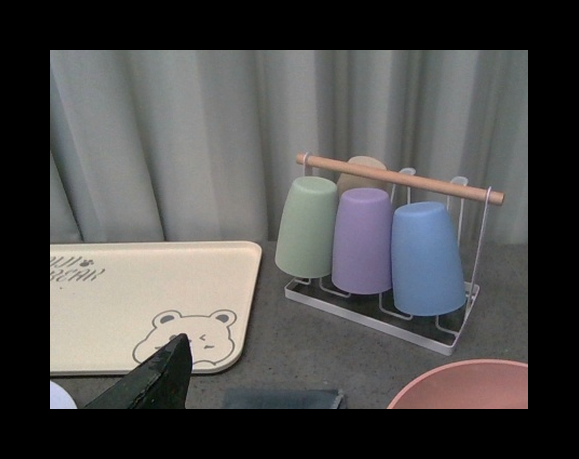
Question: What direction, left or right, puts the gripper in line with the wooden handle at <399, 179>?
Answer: Right

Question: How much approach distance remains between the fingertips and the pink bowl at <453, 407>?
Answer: 163mm

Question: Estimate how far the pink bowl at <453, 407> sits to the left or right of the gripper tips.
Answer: 98mm to the right

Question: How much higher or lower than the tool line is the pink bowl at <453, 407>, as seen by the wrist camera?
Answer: 218mm down

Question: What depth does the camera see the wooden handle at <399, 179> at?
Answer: 515mm

